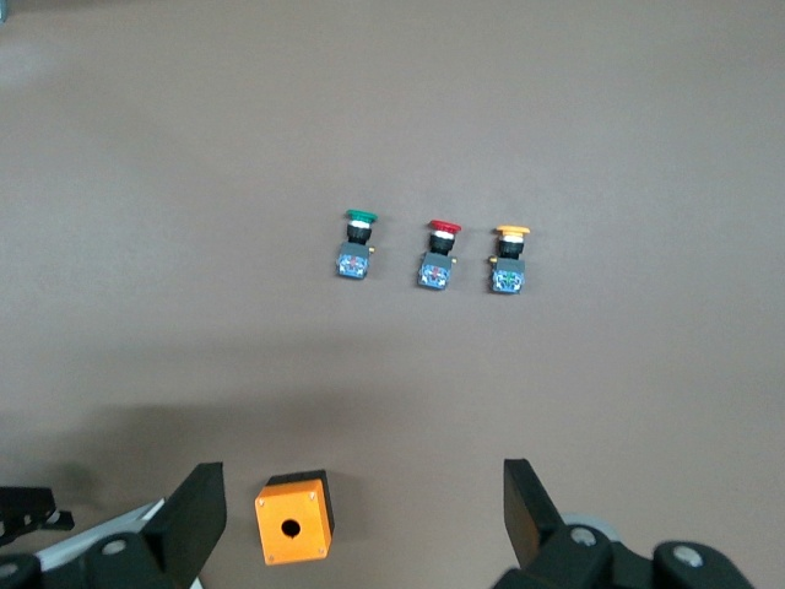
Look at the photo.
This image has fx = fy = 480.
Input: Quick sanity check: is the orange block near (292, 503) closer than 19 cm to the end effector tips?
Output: nope
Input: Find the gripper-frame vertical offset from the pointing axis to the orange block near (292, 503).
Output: 21.3 cm down
